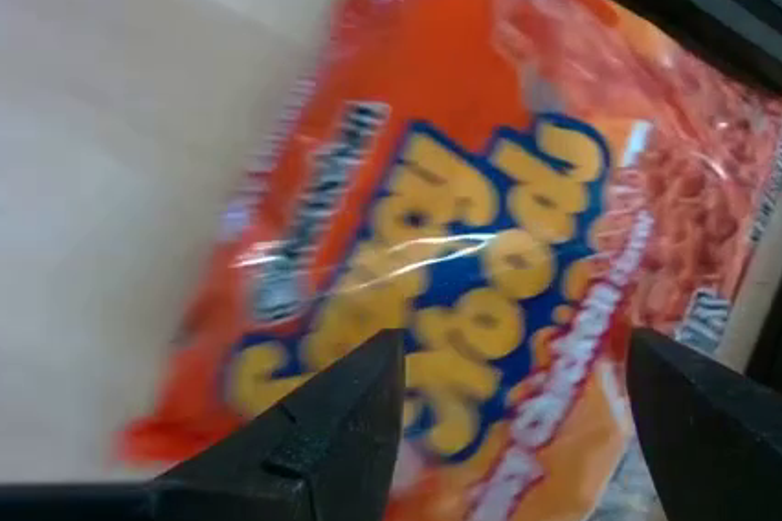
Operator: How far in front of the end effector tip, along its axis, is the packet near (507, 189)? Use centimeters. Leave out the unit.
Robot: 4.6
